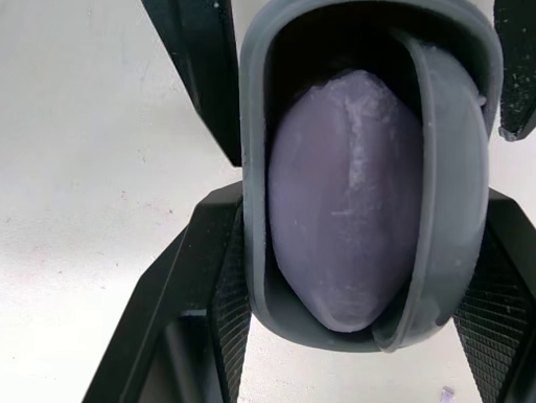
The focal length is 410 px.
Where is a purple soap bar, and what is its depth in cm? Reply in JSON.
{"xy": [348, 146], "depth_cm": 5.6}
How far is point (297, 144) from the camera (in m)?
0.06
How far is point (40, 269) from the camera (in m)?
0.13
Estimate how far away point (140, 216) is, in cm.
13.1
